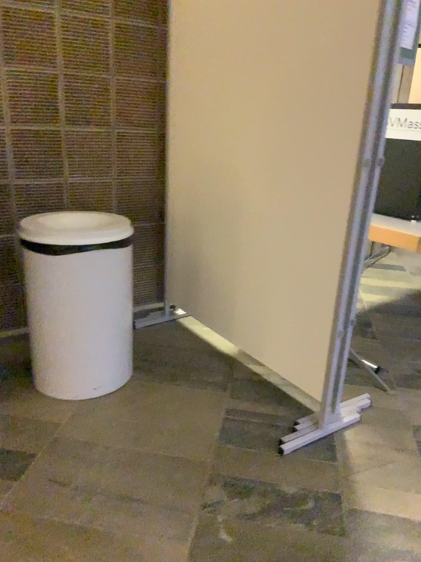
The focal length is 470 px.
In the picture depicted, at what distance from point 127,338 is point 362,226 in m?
1.09

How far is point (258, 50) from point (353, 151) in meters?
0.60

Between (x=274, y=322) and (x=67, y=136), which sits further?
(x=67, y=136)

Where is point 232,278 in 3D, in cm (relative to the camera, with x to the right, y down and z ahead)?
(10, 2, 215)

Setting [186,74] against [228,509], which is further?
[186,74]

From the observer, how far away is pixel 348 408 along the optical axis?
1.99m

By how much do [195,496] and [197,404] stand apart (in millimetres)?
518

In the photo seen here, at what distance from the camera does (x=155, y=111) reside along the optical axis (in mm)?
2518

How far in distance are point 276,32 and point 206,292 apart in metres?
1.19

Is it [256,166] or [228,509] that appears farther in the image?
[256,166]

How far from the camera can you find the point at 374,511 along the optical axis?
1485 mm

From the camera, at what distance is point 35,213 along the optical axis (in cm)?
231

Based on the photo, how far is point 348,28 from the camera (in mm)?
1440

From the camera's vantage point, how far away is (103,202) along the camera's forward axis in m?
2.51

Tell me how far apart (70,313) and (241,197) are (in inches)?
33.7

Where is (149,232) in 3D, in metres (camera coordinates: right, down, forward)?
(-0.35, -0.25, 2.74)

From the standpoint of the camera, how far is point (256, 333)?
81.4 inches

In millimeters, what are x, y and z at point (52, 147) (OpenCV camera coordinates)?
(-764, -621, 2277)

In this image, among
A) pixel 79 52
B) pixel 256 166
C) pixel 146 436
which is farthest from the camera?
pixel 79 52

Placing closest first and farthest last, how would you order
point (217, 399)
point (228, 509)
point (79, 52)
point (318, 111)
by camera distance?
point (228, 509), point (318, 111), point (217, 399), point (79, 52)

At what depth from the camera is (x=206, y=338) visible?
2.55 meters

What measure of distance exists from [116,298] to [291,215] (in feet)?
2.60

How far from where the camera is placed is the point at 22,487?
4.99ft
